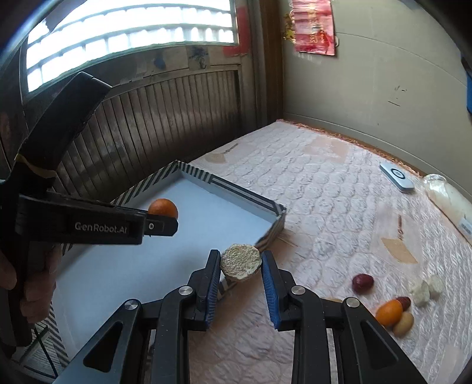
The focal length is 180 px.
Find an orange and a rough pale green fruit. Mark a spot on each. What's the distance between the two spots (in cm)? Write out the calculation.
Orange: at (162, 208), depth: about 17.8 cm
Rough pale green fruit: at (241, 262), depth: about 11.5 cm
Gap across the image: about 8.7 cm
Depth gap = 17.8 - 11.5 = 6.3 cm
Distance = sqrt(gap across the image^2 + depth gap^2) = sqrt(8.7^2 + 6.3^2) = 10.7 cm
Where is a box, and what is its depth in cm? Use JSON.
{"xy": [244, 196], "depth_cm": 24.4}
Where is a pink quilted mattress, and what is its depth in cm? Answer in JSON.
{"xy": [309, 183], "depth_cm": 30.0}
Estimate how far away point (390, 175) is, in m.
0.289
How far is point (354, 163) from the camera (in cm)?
34.6
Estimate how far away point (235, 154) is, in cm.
39.4
